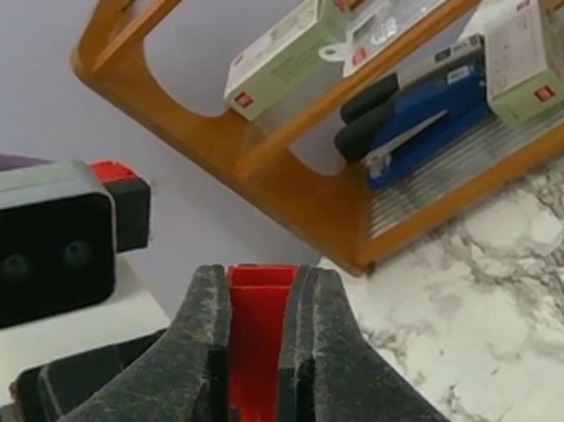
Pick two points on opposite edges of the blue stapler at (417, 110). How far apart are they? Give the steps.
Real size ≈ 14.9 cm
Opposite edges: (349, 159), (483, 64)
Apparent size = √((483 − 349)² + (159 − 64)²) = 164 px
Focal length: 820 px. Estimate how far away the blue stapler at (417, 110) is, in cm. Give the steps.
Depth = focal length × real size ÷ apparent size = 820 × 14.9 ÷ 164 = 74.5 cm
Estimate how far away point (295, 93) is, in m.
0.65
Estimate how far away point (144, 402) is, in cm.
8.5
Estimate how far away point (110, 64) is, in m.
0.57
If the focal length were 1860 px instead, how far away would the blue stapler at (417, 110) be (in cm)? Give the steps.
Depth = focal length × real size ÷ apparent size = 1860 × 14.9 ÷ 164 = 169.0 cm
